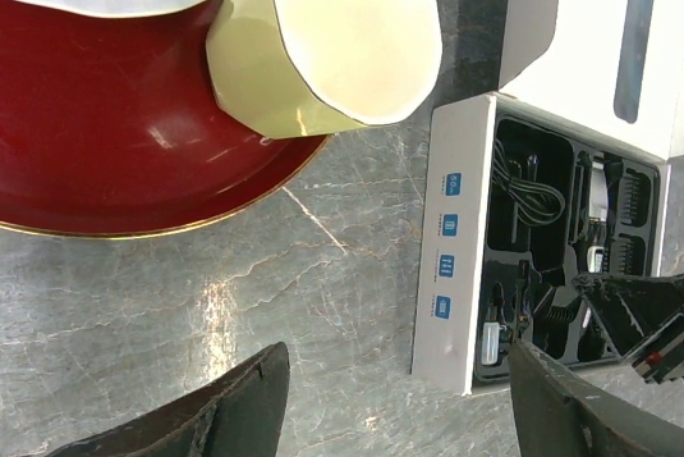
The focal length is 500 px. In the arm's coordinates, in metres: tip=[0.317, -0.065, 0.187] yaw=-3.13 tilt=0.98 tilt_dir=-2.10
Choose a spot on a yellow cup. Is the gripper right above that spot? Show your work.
Yellow cup: at (312, 55)
Going straight down, the gripper lands at: (213, 299)
Gap right in the picture: about 0.004 m
Gap up in the picture: about 0.102 m
Picture right, in the arm's axes = (cos(yaw), sin(yaw)) = (cos(-3.13), sin(-3.13)) = (-1.000, -0.012)
Picture up, in the arm's axes = (-sin(yaw), cos(yaw)) = (0.012, -1.000)
Move = gap right * picture right + gap up * picture up = 0.004 * (-1.000, -0.012) + 0.102 * (0.012, -1.000) = (-0.003, -0.102) m
Target = tip + move = (0.317, -0.065) + (-0.003, -0.102) = (0.314, -0.167) m
Distance to move = sqrt((-0.003)^2 + (-0.102)^2) = 0.102 m
Lined up (within 0.02 m)? 0.102 >= 0.02, so no
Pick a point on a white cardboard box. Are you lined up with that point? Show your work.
White cardboard box: at (584, 36)
Going straight down, the gripper lands at: (213, 299)
Gap right in the picture: about 0.266 m
Gap up in the picture: about 0.188 m
Picture right, in the arm's axes = (cos(yaw), sin(yaw)) = (cos(-3.13), sin(-3.13)) = (-1.000, -0.012)
Picture up, in the arm's axes = (-sin(yaw), cos(yaw)) = (0.012, -1.000)
Move = gap right * picture right + gap up * picture up = 0.266 * (-1.000, -0.012) + 0.188 * (0.012, -1.000) = (-0.264, -0.191) m
Target = tip + move = (0.317, -0.065) + (-0.264, -0.191) = (0.053, -0.256) m
Distance to move = sqrt((-0.264)^2 + (-0.191)^2) = 0.326 m
Lined up (within 0.02 m)? 0.326 >= 0.02, so no
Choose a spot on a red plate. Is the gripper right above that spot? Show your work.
Red plate: at (113, 144)
Going straight down, the gripper lands at: (213, 299)
Gap right in the picture: about -0.049 m
Gap up in the picture: about 0.082 m
Picture right, in the arm's axes = (cos(yaw), sin(yaw)) = (cos(-3.13), sin(-3.13)) = (-1.000, -0.012)
Picture up, in the arm's axes = (-sin(yaw), cos(yaw)) = (0.012, -1.000)
Move = gap right * picture right + gap up * picture up = -0.049 * (-1.000, -0.012) + 0.082 * (0.012, -1.000) = (0.050, -0.081) m
Target = tip + move = (0.317, -0.065) + (0.050, -0.081) = (0.367, -0.146) m
Distance to move = sqrt(0.050^2 + (-0.081)^2) = 0.095 m
Lined up (within 0.02 m)? 0.095 >= 0.02, so no
